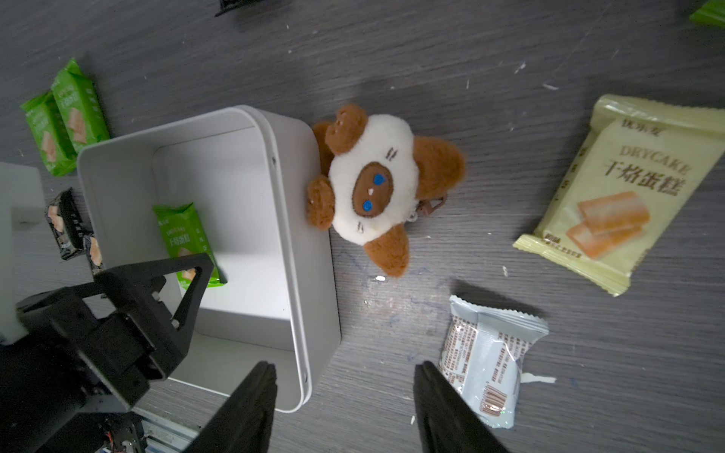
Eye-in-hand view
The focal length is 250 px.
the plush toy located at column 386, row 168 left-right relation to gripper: Right.
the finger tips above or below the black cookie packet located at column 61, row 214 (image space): Below.
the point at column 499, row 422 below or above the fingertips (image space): Below.
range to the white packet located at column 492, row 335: 6.1 inches.
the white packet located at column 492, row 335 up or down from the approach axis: Down.
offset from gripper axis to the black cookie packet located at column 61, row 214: 13.8 inches to the left; 1.4 inches down.
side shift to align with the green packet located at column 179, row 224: 6.2 inches to the left.
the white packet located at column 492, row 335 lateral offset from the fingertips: 3.3 inches to the right.
